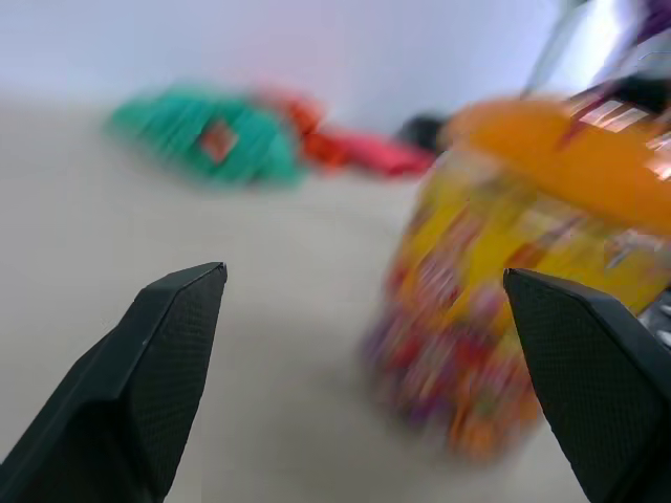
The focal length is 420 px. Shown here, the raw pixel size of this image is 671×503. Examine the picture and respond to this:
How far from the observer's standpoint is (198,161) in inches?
16.95

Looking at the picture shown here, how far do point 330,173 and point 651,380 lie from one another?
0.525 meters

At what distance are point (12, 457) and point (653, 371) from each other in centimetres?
8.8

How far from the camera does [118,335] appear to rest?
6.4 cm

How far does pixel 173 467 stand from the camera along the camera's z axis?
0.071 meters

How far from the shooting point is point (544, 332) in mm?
85

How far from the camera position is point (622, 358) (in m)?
0.063

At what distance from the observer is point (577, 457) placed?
0.238 ft

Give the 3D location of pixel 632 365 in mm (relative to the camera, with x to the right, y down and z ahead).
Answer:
(45, 17, 61)

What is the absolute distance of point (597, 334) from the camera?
6.9cm

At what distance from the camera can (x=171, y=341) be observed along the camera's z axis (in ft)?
0.229

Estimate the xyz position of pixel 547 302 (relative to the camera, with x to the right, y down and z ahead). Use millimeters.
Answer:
(44, 10, 85)

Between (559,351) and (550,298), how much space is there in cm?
1.1

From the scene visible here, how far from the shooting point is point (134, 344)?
0.062 metres

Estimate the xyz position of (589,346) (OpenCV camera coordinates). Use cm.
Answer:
(4.4, 1.6, 7.1)

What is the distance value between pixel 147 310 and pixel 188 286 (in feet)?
0.036

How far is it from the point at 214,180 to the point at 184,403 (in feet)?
1.201
